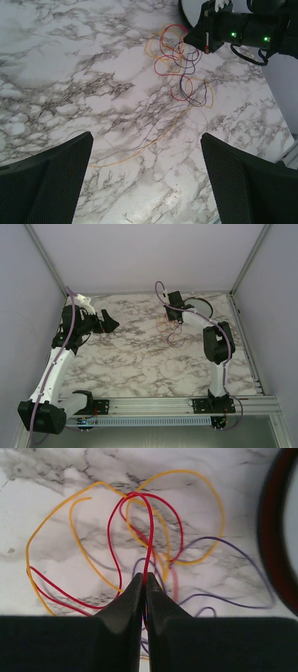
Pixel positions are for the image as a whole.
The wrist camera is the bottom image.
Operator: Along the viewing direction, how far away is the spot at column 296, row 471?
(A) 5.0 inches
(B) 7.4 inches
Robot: B
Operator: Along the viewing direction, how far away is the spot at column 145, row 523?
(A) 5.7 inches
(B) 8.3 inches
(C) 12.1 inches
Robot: B
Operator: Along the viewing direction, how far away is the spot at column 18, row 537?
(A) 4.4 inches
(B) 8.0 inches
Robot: B
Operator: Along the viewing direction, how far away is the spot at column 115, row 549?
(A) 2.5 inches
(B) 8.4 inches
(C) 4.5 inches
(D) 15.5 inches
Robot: B
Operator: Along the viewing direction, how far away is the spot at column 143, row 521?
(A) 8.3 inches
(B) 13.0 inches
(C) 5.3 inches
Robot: A
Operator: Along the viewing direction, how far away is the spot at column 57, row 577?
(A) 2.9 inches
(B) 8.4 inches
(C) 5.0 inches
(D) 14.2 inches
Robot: B
